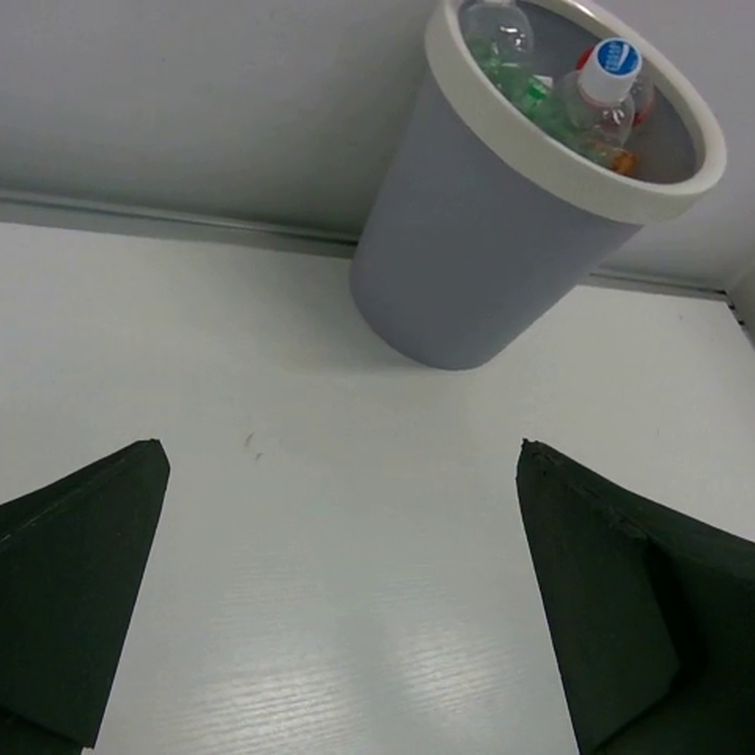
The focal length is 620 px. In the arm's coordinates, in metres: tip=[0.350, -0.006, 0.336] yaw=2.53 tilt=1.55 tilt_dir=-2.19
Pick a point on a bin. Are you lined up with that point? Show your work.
Bin: at (491, 219)
Spot straight below the gripper: (184, 711)
Error right in the picture ≈ 0.149 m
Error up in the picture ≈ 0.299 m
Picture right, in the arm's axes = (cos(yaw), sin(yaw)) = (cos(2.53), sin(2.53)) = (-0.819, 0.574)
Picture up, in the arm's axes = (-sin(yaw), cos(yaw)) = (-0.574, -0.819)
Move = error right × picture right + error up × picture up = 0.149 × (-0.819, 0.574) + 0.299 × (-0.574, -0.819) = (-0.294, -0.159) m
Goal = tip + move = (0.350, -0.006) + (-0.294, -0.159) = (0.056, -0.165) m
Distance to move = √((-0.294)² + (-0.159)²) = 0.334 m
Lined up (within 0.02 m)? 0.334 ≥ 0.02, so no
